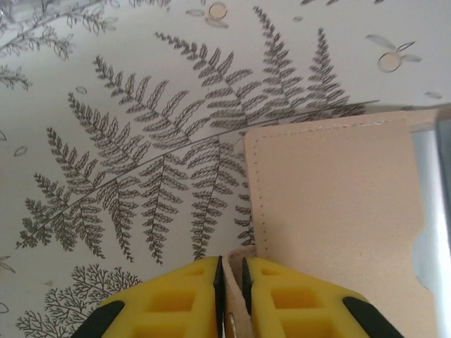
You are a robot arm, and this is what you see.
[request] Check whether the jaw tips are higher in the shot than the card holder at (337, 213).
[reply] no
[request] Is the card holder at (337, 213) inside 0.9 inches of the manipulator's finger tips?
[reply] no
